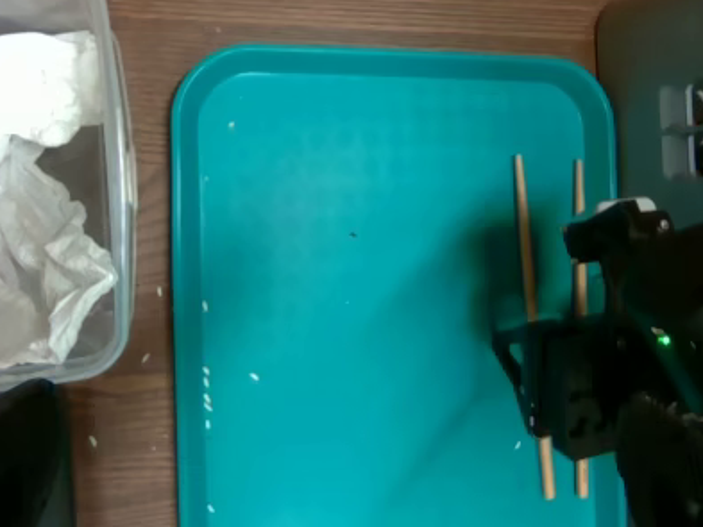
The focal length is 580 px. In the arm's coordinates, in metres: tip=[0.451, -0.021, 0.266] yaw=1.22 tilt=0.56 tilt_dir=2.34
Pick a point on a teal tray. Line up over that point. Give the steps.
Teal tray: pixel (344, 145)
Where the gripper would land: (222, 280)
Gap right in the picture ≈ 0.076 m
Gap up in the picture ≈ 0.086 m
Picture right, in the arm's axes = (cos(yaw), sin(yaw)) = (cos(1.22), sin(1.22)) = (0.344, 0.939)
Picture up, in the arm's axes = (-sin(yaw), cos(yaw)) = (-0.939, 0.344)
Move = gap right × picture right + gap up × picture up = 0.076 × (0.344, 0.939) + 0.086 × (-0.939, 0.344) = (-0.055, 0.101) m
Target = tip + move = (0.451, -0.021) + (-0.055, 0.101) = (0.396, 0.080) m
Distance to move = √((-0.055)² + 0.101²) = 0.115 m
Lined up before moving (within 0.02 m)? 0.115 ≥ 0.02, so no
